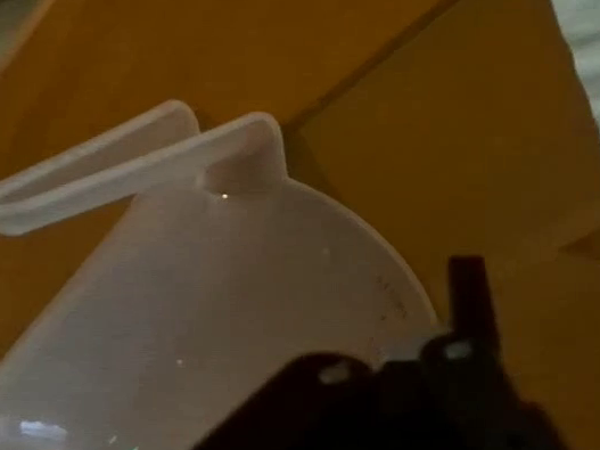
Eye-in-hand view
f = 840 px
3D distance between point (436, 288) and point (473, 97) (mm)	77
depth margin point (419, 287) over point (198, 403) (mm)	46
camera-nearest of point (18, 318) and point (165, 368)	point (165, 368)
point (436, 288) range from camera (mm)	285
depth at point (284, 88) (mm)	267
point (473, 97) distance from viewpoint (mm)	236
